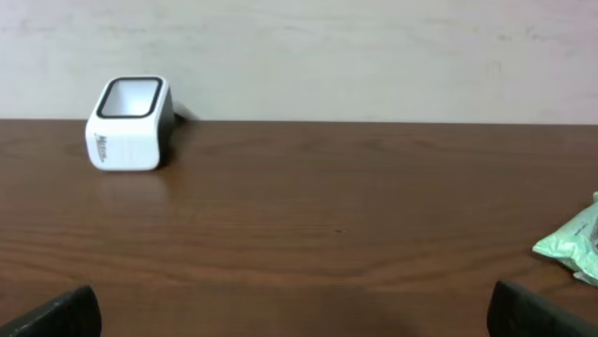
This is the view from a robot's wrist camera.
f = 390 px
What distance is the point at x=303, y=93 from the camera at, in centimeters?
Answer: The estimated depth of the point at x=303, y=93 from the camera is 59.1cm.
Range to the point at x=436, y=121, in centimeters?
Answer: From the lens, the point at x=436, y=121 is about 60.6cm away.
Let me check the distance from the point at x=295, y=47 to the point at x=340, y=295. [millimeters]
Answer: Measured point to point, the point at x=295, y=47 and the point at x=340, y=295 are 373mm apart.
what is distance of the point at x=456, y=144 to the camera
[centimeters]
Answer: The range from the camera to the point at x=456, y=144 is 54.1cm.
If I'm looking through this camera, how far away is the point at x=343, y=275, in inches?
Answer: The point at x=343, y=275 is at a depth of 12.9in.
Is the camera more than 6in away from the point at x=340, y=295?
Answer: Yes
